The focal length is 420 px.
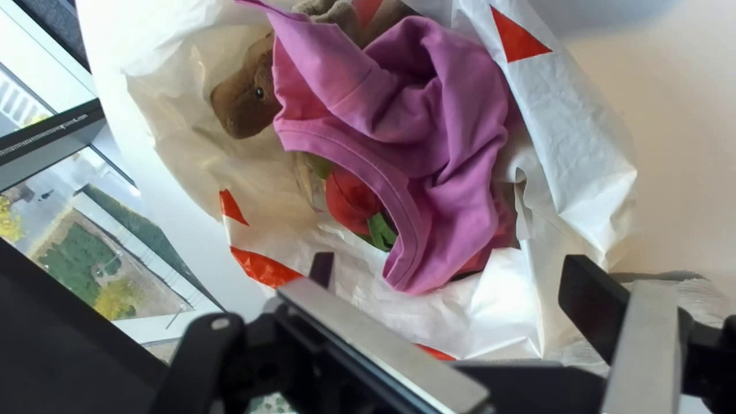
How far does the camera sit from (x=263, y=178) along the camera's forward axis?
356mm

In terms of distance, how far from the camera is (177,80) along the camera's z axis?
1.014 feet

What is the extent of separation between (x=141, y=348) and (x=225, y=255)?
65.3cm

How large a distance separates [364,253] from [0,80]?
4.968 ft

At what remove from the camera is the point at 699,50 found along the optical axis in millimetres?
327

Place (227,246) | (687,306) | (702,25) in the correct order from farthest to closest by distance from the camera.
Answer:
(227,246) → (687,306) → (702,25)

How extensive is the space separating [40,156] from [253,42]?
3.705ft

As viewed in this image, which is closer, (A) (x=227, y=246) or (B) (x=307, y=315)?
(B) (x=307, y=315)

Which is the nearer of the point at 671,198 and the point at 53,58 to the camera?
the point at 671,198

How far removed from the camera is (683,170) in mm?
377

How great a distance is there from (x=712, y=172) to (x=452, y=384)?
1.374ft

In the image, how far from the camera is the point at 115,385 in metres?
0.935

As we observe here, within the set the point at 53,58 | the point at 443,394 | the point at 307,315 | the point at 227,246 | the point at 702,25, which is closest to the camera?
the point at 443,394

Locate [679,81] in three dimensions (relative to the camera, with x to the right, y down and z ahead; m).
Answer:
(0.250, -0.103, 0.341)

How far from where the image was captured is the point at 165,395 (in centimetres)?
7.8

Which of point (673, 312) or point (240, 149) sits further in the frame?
point (240, 149)

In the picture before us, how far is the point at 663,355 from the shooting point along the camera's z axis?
89 mm

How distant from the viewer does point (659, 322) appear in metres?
0.107

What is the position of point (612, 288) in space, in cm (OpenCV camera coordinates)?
(7.6, 2.5, 13.2)

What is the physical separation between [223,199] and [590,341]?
26.9cm

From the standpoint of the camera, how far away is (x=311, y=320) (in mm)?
105

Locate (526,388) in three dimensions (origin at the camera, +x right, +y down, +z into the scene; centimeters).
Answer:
(3.2, 3.7, 8.6)

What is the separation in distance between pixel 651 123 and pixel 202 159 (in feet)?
1.225
